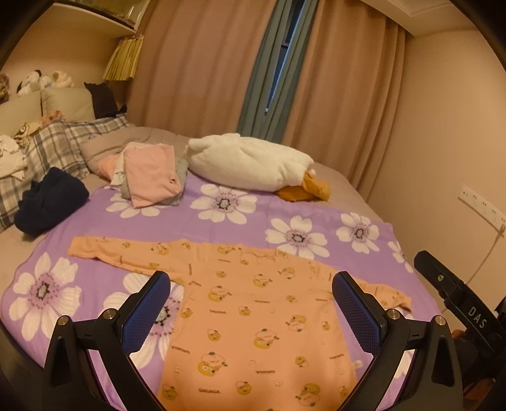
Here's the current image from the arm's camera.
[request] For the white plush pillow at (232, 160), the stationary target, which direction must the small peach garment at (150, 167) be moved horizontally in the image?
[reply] right
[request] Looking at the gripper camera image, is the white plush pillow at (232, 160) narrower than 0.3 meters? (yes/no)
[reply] yes
